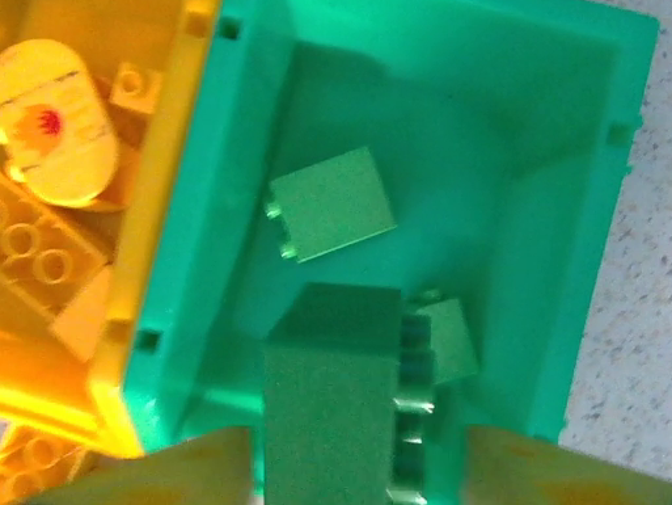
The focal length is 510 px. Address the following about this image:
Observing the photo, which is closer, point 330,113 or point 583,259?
point 583,259

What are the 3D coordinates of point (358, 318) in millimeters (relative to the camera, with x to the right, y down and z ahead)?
(4, 11, 83)

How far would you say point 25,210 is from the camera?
203 mm

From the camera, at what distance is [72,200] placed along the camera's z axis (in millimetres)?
189

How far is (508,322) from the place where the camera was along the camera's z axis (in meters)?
0.170

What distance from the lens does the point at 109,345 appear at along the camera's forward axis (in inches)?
5.63

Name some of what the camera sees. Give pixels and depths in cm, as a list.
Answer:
- green bin (560, 139): 16.4 cm
- green brick (328, 425): 6.8 cm
- yellow bin (163, 164): 14.4 cm
- yellow brick (16, 479): 20.3 cm

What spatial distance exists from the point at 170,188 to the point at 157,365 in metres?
0.049

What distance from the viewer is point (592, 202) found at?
5.49 inches

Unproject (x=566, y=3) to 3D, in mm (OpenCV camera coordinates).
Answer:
(64, -69, 140)

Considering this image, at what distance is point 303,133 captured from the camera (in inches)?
8.59

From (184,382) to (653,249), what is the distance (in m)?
0.196

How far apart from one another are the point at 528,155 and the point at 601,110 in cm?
5.1

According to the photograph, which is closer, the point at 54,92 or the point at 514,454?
the point at 514,454

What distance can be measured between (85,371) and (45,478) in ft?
0.170

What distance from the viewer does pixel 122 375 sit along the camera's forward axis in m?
0.143

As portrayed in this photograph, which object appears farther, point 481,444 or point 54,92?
point 54,92

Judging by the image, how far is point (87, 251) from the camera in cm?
20.0
